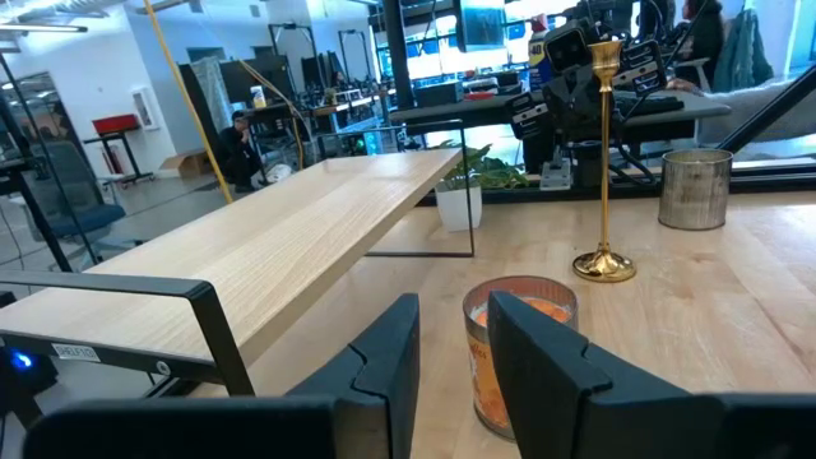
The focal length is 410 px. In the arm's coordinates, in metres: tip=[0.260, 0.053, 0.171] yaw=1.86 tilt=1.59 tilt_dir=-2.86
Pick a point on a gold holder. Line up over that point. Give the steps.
Gold holder: pixel (602, 267)
Going straight down, the gripper lands: below the image
Gap right in the image ≈ 0.178 m
Gap up in the image ≈ 0.318 m
Image right, in the arm's axes = (cos(yaw), sin(yaw)) = (cos(1.86), sin(1.86)) = (-0.285, 0.958)
Image up, in the arm's axes = (-sin(yaw), cos(yaw)) = (-0.958, -0.285)
Move = gap right * image right + gap up * image up = 0.178 * (-0.285, 0.958) + 0.318 * (-0.958, -0.285) = (-0.355, 0.080) m
New position = tip + move = (0.260, 0.053) + (-0.355, 0.080) = (-0.095, 0.133) m
Length of the move = sqrt((-0.355)^2 + 0.080^2) = 0.364 m
Lined up already (within 0.02 m)? 0.364 >= 0.02, so no
